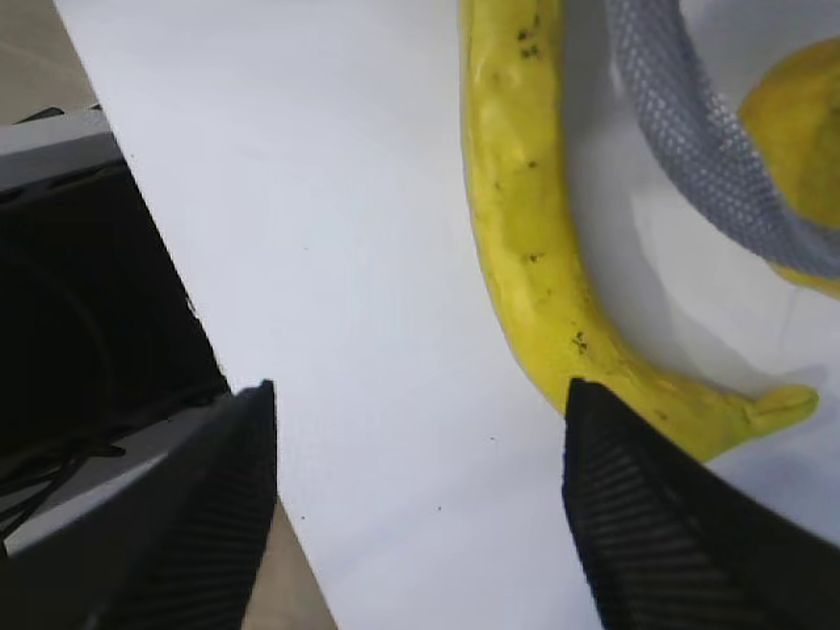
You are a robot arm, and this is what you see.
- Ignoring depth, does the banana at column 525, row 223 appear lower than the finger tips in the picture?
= no
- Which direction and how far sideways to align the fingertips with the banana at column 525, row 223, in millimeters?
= 36 to the right
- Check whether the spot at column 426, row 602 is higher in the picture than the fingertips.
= no
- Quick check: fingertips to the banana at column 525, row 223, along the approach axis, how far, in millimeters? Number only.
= 93
